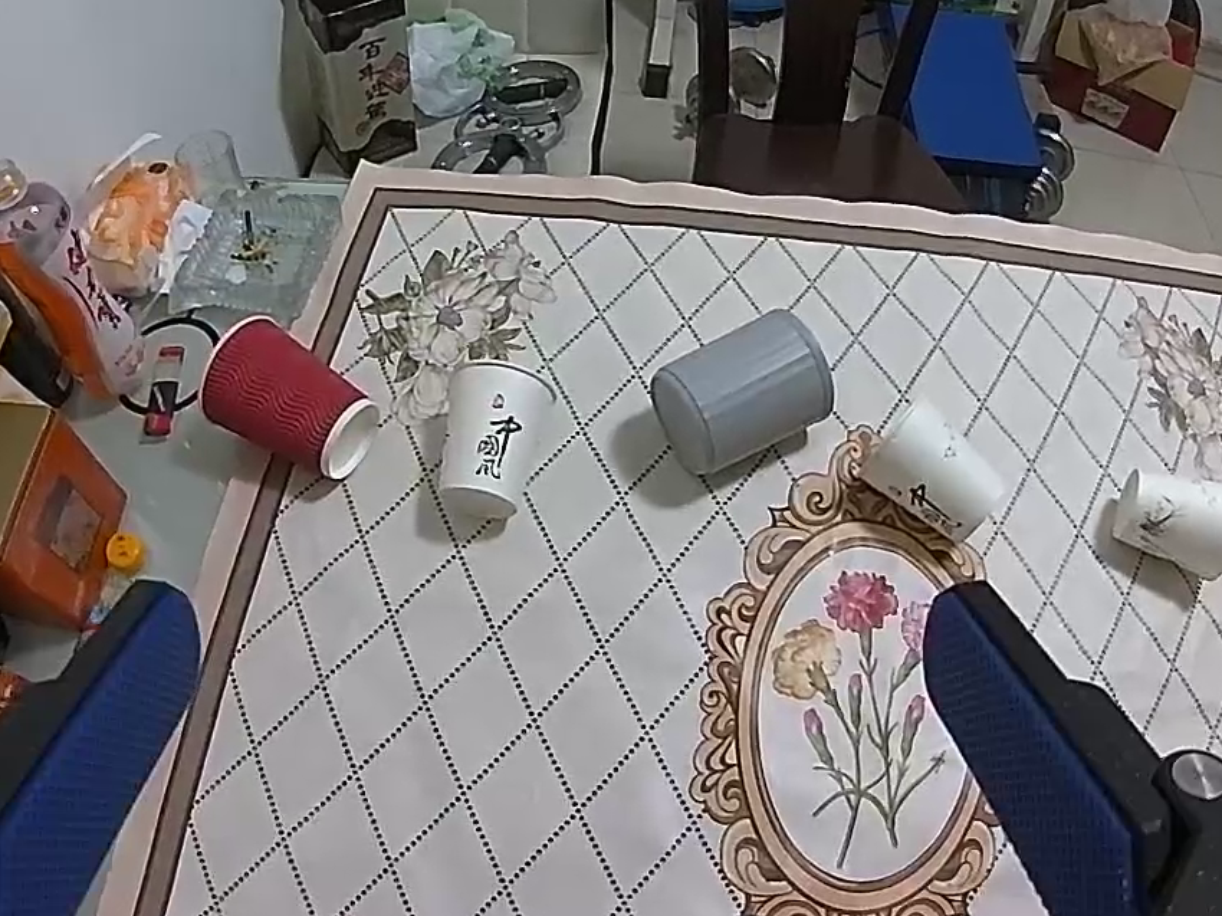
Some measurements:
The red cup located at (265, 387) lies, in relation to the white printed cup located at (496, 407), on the left side of it in the image.
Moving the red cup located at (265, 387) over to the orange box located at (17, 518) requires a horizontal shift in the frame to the left.
